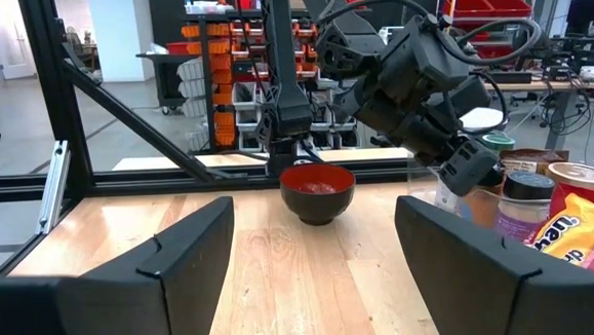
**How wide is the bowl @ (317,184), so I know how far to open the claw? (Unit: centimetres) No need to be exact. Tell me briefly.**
Somewhere near 10 cm.

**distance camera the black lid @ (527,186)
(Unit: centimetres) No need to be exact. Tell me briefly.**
35 cm or so.

